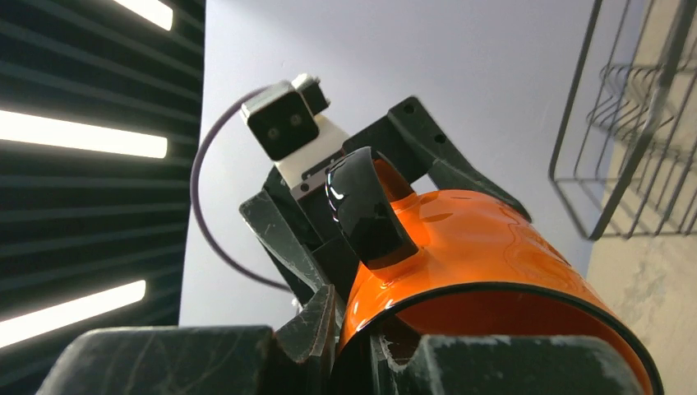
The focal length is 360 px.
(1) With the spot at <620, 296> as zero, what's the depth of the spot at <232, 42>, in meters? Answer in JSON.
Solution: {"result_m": 0.351}
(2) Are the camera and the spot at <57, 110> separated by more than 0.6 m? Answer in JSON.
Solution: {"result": true}
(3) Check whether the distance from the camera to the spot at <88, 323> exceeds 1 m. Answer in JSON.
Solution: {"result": true}
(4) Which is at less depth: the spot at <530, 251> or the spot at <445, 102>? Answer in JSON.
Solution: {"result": "spot at <530, 251>"}
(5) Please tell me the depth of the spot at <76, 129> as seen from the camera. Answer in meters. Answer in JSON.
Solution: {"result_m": 1.594}
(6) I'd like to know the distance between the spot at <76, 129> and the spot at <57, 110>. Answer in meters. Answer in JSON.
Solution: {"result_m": 0.097}
